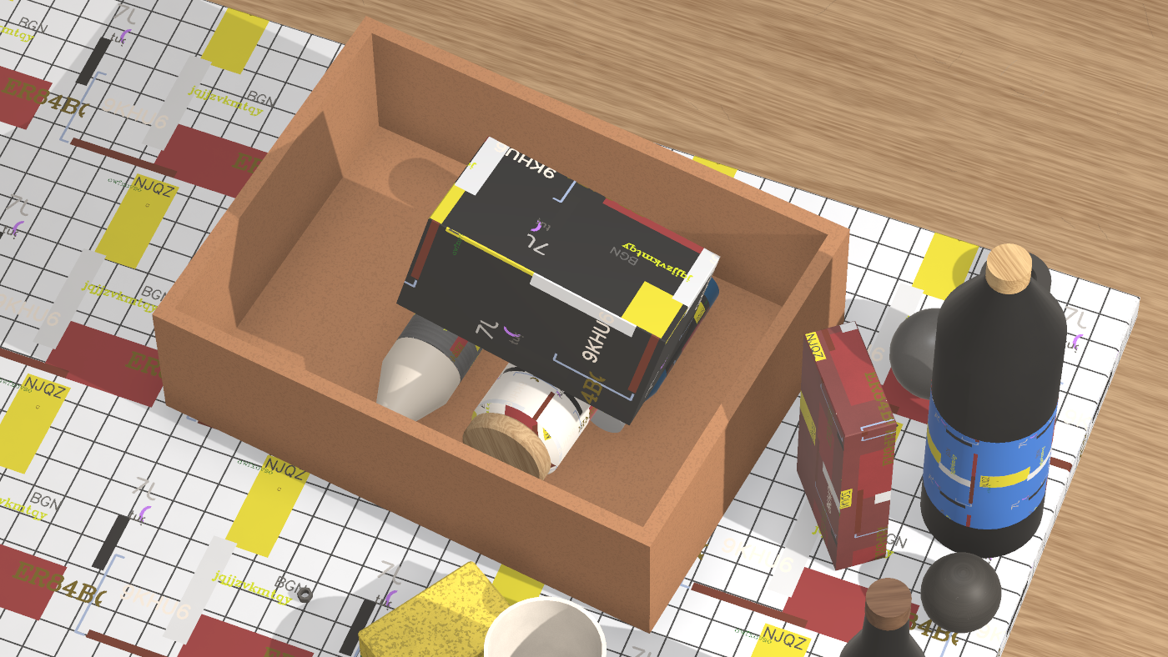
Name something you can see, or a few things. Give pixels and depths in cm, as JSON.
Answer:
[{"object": "box", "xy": [557, 279], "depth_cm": 332.5}, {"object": "ball", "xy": [961, 592], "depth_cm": 335.9}]

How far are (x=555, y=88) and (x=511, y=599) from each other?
1.34 m

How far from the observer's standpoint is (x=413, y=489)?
341.7 cm

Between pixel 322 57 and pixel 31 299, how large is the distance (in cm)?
30.3

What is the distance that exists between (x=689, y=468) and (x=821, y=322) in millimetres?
203

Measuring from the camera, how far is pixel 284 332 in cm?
354.3

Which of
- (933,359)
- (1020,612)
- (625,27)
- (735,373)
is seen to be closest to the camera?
(933,359)

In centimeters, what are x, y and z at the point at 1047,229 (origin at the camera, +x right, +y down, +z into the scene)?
(44.1, -9.4, 459.3)

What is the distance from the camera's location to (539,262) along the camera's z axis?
3.33m

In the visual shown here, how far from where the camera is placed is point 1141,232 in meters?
4.59

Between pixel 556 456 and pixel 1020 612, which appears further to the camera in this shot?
pixel 1020 612

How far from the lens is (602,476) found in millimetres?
3472

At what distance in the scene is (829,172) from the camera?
4632mm

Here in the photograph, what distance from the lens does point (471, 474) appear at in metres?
3.35

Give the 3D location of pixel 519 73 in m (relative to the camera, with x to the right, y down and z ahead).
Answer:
(-0.063, -0.248, 4.700)

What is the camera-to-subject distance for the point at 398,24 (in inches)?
186.39

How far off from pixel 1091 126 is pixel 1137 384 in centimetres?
29.8

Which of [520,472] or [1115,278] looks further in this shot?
[1115,278]
